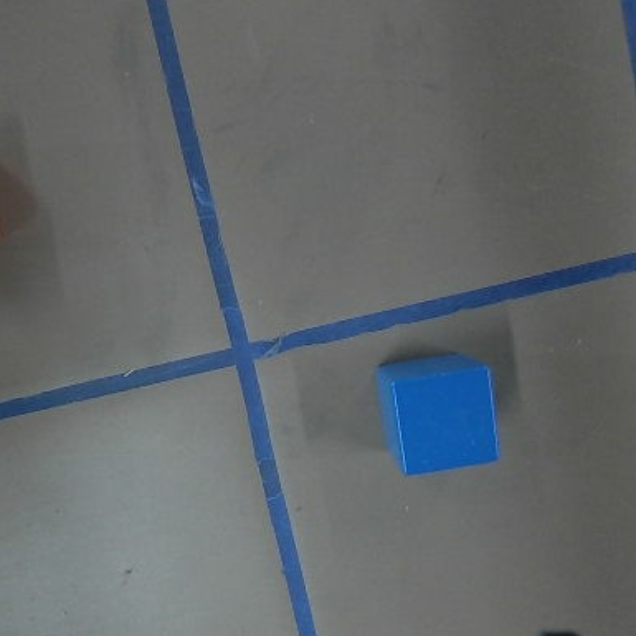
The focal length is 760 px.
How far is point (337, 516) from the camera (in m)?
0.440
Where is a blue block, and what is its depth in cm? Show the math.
Location: (436, 400)
Edge pixels: (430, 359), (447, 468)
Apparent size = sqrt((447 - 430)^2 + (468 - 359)^2) = 110 px
Actual size ≈ 5.8 cm
Depth = focal length * actual size / apparent size = 760 * 5.8 / 110 = 40.1 cm
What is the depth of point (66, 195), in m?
0.414
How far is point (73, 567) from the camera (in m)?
0.449
